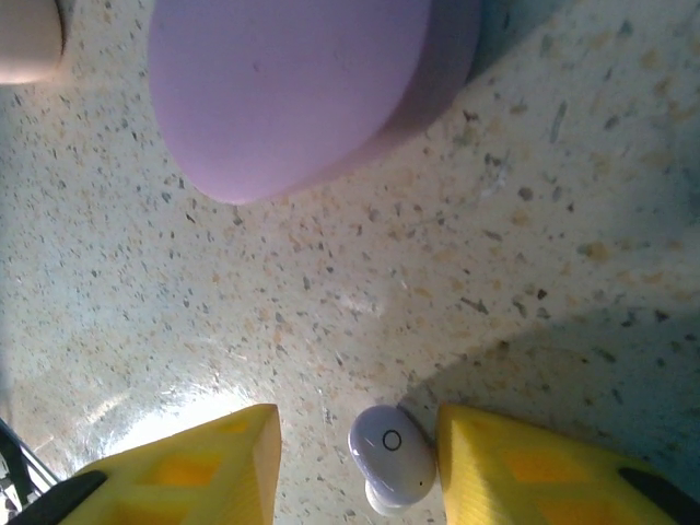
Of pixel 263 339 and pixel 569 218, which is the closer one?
pixel 569 218

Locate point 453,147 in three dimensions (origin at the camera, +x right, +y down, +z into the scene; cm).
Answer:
(1.8, -2.1, 7.5)

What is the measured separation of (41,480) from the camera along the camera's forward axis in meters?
0.34

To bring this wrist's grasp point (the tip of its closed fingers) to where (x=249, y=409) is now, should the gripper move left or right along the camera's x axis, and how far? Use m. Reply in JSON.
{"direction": "left", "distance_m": 0.022}

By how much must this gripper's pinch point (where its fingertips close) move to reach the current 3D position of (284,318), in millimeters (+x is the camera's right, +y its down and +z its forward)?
(-19, -21, 20)

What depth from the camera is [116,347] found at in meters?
0.18

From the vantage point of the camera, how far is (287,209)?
0.333 ft

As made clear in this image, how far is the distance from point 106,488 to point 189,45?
6.8cm

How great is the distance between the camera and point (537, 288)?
0.239 ft

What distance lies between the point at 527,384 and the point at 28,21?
0.17m

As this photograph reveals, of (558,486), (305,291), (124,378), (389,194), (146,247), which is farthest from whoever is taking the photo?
(124,378)

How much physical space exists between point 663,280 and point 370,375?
62mm

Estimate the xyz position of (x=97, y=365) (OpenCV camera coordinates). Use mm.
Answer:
(-119, 47, 200)

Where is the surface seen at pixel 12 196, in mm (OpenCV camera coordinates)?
(-162, -34, 203)

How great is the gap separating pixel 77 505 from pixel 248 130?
0.06m

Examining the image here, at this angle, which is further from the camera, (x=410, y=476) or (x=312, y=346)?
(x=312, y=346)

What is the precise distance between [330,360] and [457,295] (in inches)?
1.58

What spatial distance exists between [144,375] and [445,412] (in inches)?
5.39

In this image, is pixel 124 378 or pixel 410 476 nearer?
pixel 410 476

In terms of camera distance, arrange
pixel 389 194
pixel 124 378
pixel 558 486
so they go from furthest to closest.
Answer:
pixel 124 378 > pixel 389 194 > pixel 558 486

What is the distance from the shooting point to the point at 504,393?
0.270 ft

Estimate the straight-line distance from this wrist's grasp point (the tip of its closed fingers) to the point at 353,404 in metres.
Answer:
0.01

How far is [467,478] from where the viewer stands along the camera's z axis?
0.229 feet

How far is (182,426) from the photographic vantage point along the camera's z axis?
0.17 metres

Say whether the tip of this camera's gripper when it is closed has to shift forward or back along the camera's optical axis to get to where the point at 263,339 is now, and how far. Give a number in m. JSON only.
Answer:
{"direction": "forward", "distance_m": 0.028}

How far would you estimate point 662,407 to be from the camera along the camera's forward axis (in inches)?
2.64

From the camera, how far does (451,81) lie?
0.06 metres
